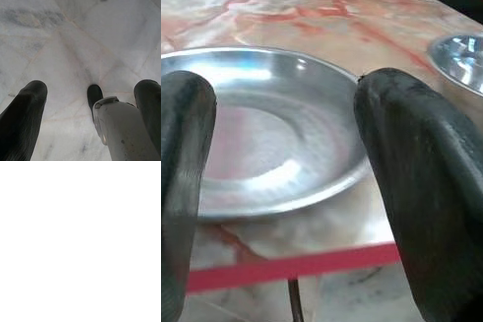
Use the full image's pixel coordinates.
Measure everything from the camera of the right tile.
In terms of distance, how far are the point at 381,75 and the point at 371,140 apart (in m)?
0.015

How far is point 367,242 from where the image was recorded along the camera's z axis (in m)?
0.191

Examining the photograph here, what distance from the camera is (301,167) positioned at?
230mm

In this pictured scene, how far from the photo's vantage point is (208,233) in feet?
0.600

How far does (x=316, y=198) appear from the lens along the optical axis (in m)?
0.194

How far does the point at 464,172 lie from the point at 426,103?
0.017m

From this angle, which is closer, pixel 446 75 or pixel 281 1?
pixel 446 75

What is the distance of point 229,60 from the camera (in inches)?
11.35

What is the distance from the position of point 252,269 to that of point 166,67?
166 millimetres

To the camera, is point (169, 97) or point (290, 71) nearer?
point (169, 97)

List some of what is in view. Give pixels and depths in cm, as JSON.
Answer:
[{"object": "plate", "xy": [256, 132], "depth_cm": 25.3}]

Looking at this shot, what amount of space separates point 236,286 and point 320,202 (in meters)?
0.061

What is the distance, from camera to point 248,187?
0.693ft

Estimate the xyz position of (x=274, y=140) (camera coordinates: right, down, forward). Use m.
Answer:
(-0.031, -0.013, 0.249)

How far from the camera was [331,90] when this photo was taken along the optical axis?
10.87 inches

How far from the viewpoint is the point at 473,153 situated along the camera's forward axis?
64 millimetres

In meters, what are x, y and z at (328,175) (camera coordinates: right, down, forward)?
(0.003, 0.008, 0.227)

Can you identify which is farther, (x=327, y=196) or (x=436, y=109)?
(x=327, y=196)
